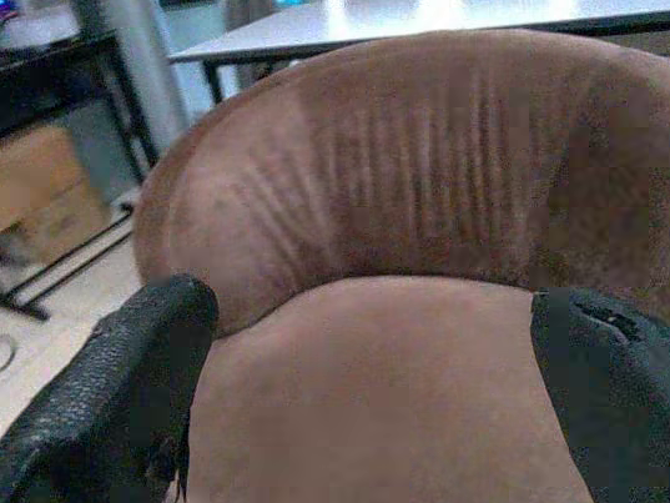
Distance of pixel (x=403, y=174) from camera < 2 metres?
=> Yep
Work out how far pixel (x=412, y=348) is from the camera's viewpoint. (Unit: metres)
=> It's about 0.694 metres away.
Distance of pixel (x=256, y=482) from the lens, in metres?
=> Around 0.571 metres.
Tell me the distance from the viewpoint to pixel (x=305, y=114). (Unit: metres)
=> Estimated at 0.832 metres.
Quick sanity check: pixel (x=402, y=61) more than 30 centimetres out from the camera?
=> Yep
